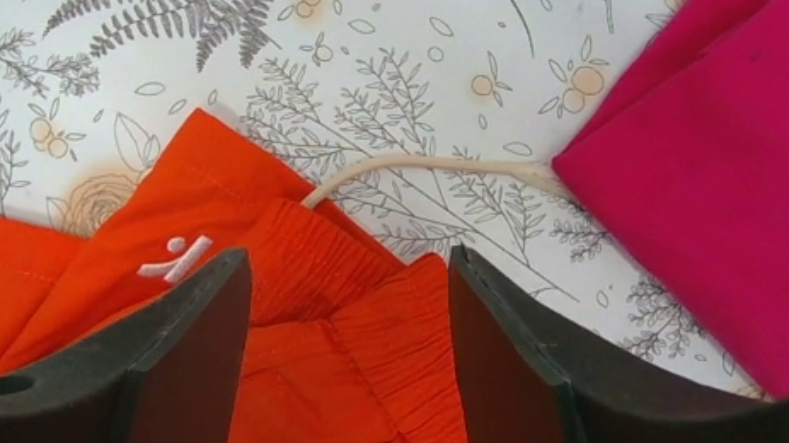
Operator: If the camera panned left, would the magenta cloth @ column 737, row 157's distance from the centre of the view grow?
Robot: Yes.
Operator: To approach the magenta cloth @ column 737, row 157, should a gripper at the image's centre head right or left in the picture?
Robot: Right.
